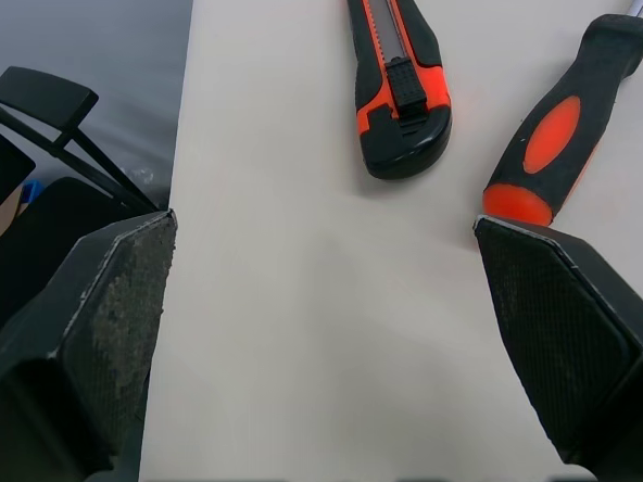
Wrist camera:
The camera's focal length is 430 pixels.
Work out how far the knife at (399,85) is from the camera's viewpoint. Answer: 17.6 centimetres
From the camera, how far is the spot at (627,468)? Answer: 5.8 centimetres
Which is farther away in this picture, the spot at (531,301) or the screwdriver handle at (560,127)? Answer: the screwdriver handle at (560,127)
